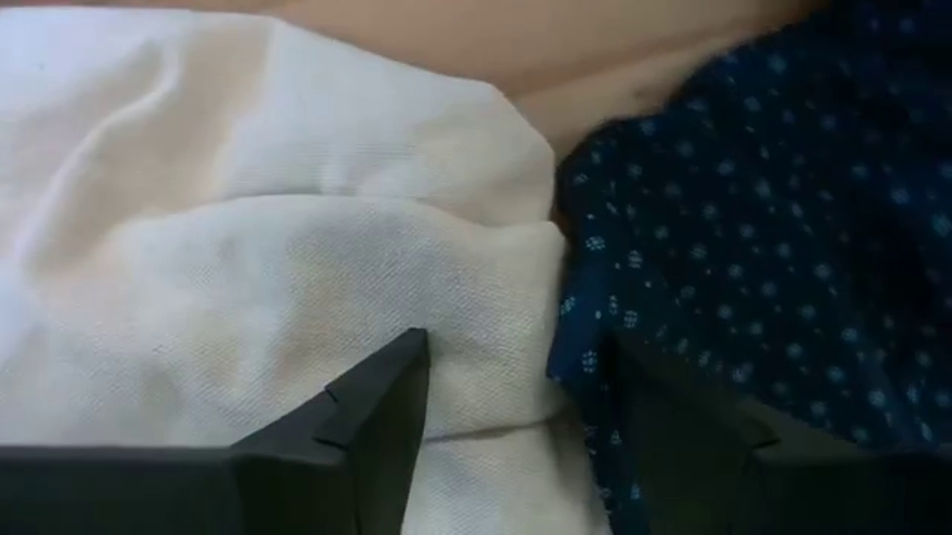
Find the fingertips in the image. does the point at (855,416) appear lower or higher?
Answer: lower
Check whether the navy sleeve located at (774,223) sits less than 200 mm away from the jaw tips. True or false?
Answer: true
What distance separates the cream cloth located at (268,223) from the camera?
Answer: 110 mm
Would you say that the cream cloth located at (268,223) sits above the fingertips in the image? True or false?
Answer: true
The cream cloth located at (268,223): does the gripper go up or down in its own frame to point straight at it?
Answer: up
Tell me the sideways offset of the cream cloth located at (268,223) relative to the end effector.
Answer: left by 59 mm
